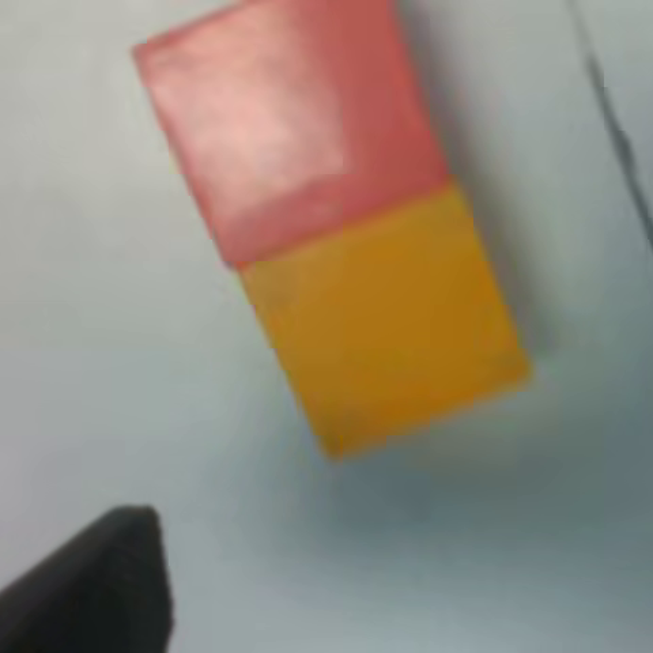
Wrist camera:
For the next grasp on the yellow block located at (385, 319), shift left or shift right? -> left
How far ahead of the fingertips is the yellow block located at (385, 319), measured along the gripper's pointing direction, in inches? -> 1.0 in
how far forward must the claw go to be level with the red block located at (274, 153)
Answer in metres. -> 0.027 m
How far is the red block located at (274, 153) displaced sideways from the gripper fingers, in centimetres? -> left 2.8 cm
